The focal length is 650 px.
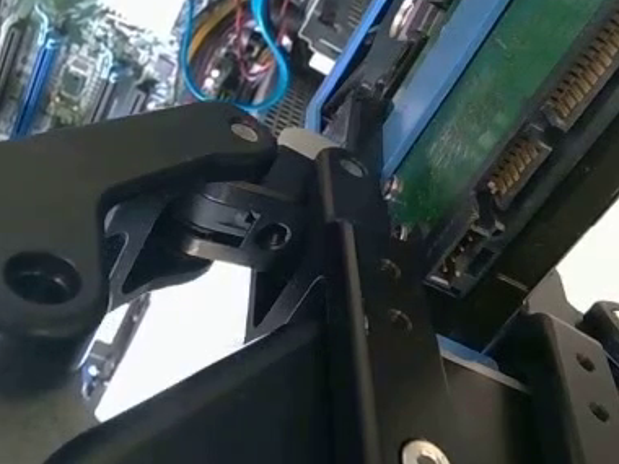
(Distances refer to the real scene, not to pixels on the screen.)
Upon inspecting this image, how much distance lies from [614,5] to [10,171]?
0.278 ft

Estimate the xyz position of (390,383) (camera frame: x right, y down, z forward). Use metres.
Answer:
(0.009, 0.017, 0.074)

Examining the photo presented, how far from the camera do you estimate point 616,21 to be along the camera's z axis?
0.088 meters

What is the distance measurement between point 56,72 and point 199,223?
1.208 ft

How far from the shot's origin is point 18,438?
6.7 centimetres

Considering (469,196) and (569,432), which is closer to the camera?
(569,432)

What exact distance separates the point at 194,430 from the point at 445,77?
89mm

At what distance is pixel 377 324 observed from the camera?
8.1 centimetres

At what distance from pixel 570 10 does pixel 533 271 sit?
44mm

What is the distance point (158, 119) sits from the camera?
0.103m

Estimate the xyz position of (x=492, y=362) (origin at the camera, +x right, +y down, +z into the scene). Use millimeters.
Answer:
(32, 23, 112)

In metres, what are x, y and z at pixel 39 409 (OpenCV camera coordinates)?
(-0.027, 0.018, 0.071)

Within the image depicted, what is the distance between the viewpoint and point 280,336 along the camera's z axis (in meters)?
0.085

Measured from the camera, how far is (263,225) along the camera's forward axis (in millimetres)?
112

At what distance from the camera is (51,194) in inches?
3.16

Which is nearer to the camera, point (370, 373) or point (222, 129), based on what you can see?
point (370, 373)

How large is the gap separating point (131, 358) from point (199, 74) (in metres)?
0.278

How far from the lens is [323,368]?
0.081 m

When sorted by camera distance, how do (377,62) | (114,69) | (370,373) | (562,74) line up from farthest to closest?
(114,69), (377,62), (562,74), (370,373)

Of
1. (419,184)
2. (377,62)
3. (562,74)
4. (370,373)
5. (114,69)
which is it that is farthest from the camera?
(114,69)

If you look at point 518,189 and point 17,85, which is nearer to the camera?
point 518,189

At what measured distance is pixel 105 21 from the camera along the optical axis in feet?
1.337

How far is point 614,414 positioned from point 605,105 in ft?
0.146
